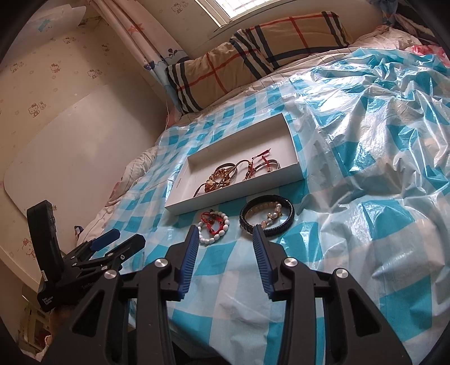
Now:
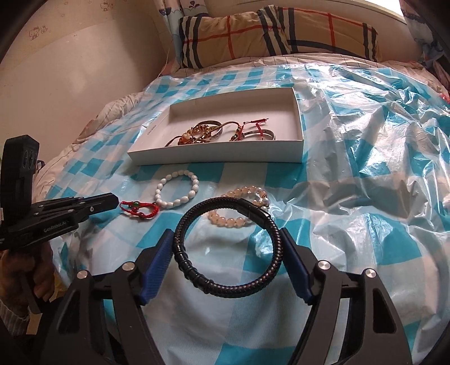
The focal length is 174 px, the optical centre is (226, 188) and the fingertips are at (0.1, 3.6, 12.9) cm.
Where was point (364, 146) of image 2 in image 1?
[349, 147]
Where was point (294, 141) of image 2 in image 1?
[293, 165]
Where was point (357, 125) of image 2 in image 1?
[340, 130]
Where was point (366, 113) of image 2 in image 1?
[346, 114]
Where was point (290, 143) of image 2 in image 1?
[290, 167]
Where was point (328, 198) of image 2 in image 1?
[329, 201]
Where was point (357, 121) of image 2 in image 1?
[339, 126]
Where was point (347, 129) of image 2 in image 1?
[332, 137]
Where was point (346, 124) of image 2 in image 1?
[330, 133]
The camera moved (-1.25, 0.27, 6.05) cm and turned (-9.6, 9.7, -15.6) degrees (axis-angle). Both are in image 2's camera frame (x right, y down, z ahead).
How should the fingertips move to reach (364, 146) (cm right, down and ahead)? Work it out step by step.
In image 1: (349, 147)
Lens distortion: too large to triangulate
Depth by eye ~ 15.8 cm
Right of the camera ~ 17.0 cm
Down from the camera ~ -5.2 cm
From the fingertips = (right, down, depth) - fingertips = (17.0, -5.2, 15.8) - (0.1, 3.6, 12.9) = (16.9, -8.8, 2.9) cm
Between the fingers? no
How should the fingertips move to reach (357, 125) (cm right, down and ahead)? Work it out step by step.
In image 1: (340, 130)
Lens distortion: too large to triangulate
Depth by eye ~ 17.3 cm
Right of the camera ~ 17.8 cm
Down from the camera ~ -8.5 cm
From the fingertips = (right, down, depth) - fingertips = (17.8, -8.5, 17.3) - (0.1, 3.6, 12.9) = (17.7, -12.1, 4.4) cm
Between the fingers? no
